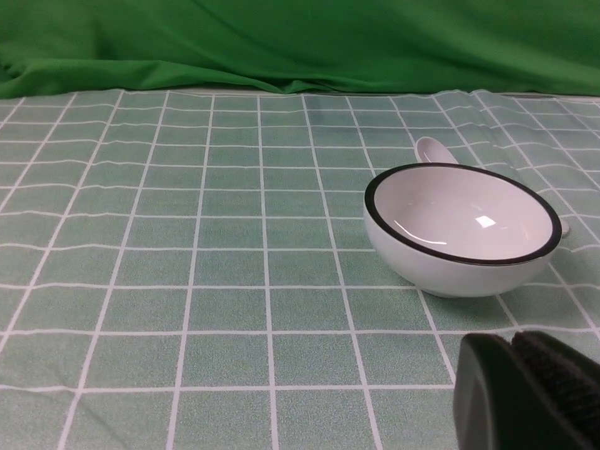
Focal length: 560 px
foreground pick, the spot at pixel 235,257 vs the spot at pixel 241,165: spot at pixel 235,257
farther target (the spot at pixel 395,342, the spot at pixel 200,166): spot at pixel 200,166
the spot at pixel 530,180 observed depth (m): 0.484
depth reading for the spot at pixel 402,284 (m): 0.363
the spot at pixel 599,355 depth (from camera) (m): 0.321
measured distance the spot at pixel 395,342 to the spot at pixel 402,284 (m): 0.053
